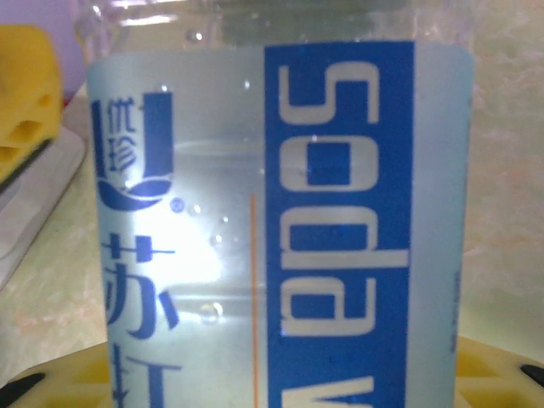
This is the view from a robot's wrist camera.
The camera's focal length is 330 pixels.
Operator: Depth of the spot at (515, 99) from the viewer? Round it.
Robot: 25 cm
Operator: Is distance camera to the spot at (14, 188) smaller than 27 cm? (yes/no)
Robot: no
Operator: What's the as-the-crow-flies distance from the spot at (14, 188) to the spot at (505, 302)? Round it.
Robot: 49 cm
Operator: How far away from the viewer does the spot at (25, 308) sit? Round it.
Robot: 38 cm
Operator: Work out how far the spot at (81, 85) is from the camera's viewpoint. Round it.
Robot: 60 cm
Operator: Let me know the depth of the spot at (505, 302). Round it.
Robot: 21 cm
